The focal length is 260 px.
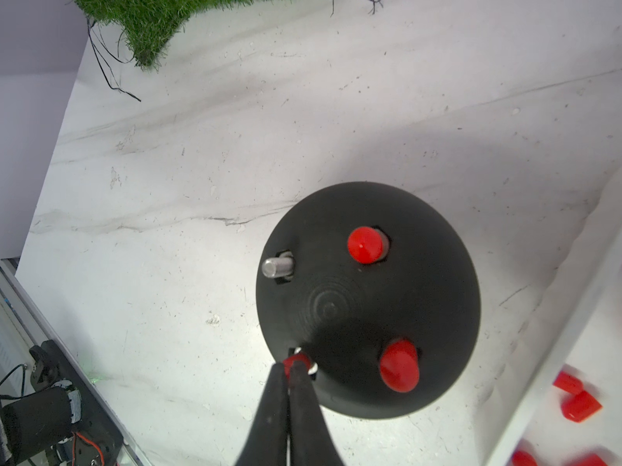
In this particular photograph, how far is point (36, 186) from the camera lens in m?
0.430

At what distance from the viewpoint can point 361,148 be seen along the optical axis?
8.88 inches

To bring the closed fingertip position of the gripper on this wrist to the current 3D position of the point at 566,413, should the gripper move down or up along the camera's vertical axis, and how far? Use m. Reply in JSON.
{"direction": "down", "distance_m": 0.049}

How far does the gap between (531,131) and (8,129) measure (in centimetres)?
66.8

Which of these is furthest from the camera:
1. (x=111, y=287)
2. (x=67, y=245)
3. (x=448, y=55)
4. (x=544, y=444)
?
(x=67, y=245)

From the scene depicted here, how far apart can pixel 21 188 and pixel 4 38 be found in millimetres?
219

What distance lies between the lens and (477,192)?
7.77 inches

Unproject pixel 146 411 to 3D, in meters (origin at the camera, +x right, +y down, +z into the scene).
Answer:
(-0.191, 0.192, 0.288)

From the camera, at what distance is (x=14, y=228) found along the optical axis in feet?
1.410

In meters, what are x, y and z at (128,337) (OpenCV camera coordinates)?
(-0.226, 0.120, 0.304)

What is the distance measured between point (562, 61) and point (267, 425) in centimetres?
26.1

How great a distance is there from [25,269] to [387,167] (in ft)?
1.924

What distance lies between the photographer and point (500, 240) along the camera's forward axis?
0.192 meters

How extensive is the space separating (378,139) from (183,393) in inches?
12.06

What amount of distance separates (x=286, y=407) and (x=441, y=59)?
9.56 inches

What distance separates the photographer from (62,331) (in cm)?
35.2

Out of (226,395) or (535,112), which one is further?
(226,395)

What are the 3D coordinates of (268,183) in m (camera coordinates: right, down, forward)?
(-0.042, -0.045, 0.252)

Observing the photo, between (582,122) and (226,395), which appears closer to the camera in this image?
(582,122)

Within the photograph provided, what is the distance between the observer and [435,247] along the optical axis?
4.40 inches

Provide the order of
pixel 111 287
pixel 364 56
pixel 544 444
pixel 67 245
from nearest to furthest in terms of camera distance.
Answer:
pixel 544 444 → pixel 364 56 → pixel 111 287 → pixel 67 245

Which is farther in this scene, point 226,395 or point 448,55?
point 226,395

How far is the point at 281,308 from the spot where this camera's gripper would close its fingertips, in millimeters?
28

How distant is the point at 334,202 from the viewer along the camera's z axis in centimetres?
12.6

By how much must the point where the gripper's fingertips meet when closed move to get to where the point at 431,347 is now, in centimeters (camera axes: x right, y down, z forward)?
(5.4, -0.8, 1.0)

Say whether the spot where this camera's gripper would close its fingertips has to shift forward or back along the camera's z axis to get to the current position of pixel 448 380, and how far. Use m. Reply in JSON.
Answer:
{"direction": "forward", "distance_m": 0.018}

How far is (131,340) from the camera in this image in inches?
11.93
